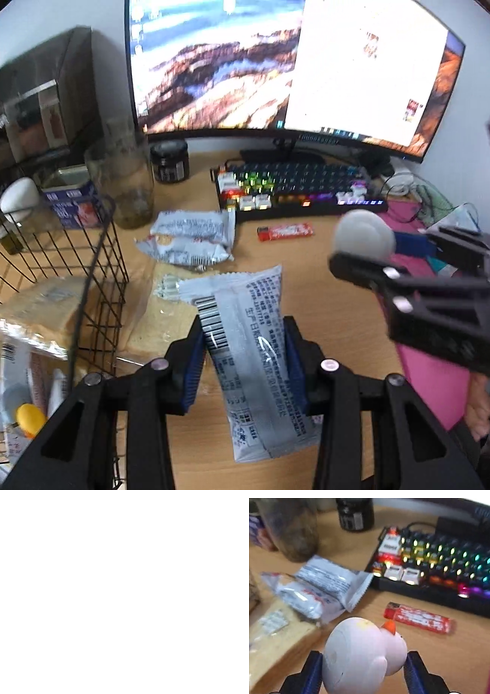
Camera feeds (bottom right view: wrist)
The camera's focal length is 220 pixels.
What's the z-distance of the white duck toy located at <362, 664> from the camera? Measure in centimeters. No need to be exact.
~9 centimeters
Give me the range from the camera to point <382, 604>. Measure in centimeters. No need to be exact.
~27 centimeters
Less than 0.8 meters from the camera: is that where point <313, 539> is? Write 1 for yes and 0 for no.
1
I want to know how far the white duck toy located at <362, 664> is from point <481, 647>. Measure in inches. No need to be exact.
~8 inches
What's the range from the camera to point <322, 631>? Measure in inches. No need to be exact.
~10 inches
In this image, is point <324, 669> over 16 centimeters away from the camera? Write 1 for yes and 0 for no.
0
